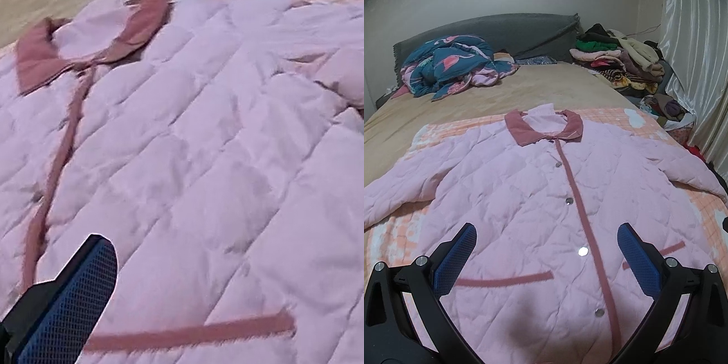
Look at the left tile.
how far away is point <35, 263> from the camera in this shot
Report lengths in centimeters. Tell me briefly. Looking through the camera, point <35, 263> is about 29.5 cm away.
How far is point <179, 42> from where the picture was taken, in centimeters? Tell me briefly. The camera is separated from point <179, 42> by 45.3 cm.
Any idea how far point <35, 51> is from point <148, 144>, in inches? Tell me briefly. The actual distance between point <35, 51> and point <148, 144> is close to 11.1 in.
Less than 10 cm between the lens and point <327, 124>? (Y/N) N
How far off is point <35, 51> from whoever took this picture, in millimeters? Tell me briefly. Relative to the camera, point <35, 51> sits at a depth of 526 mm.
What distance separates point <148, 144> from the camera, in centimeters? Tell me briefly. Relative to the camera, point <148, 144> sits at a depth of 34.9 cm.
